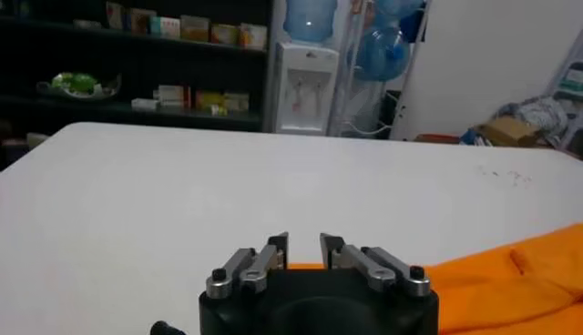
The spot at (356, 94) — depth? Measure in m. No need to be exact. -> 1.99 m
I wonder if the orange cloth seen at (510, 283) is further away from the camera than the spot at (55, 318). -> yes
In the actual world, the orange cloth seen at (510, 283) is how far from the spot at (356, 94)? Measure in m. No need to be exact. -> 1.79 m
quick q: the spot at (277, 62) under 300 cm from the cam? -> yes
